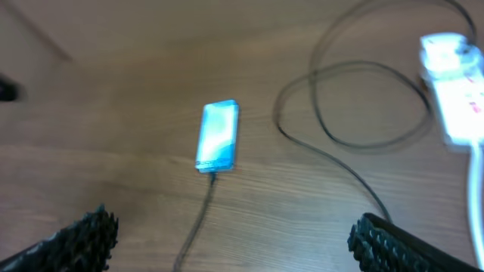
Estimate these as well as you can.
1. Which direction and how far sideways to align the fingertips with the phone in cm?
The horizontal offset in the image from the tool tip to the phone is 4.8 cm to the left.
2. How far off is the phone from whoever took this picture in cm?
Relative to the camera, the phone sits at a depth of 47.0 cm.
